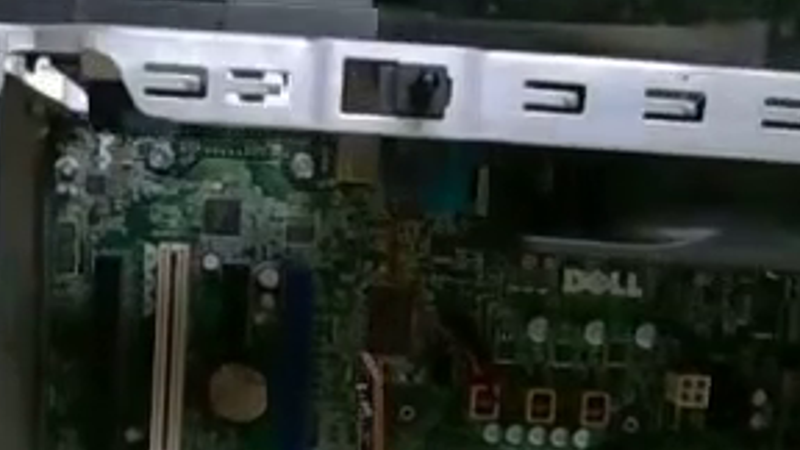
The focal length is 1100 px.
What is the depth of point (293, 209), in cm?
35.5
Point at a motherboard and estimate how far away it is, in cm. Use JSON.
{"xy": [334, 398], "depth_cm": 36.1}
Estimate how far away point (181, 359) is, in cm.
35.3
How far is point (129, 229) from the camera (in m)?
0.35
